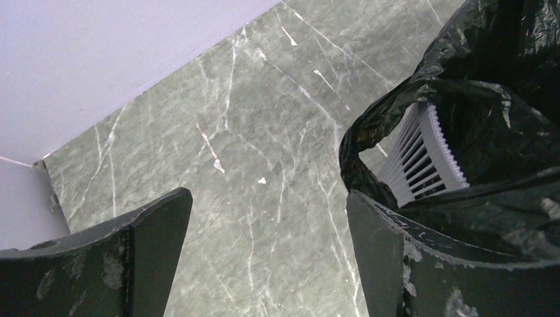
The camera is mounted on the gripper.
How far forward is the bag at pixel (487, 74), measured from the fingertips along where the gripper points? About 69mm.
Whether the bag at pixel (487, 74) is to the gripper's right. yep
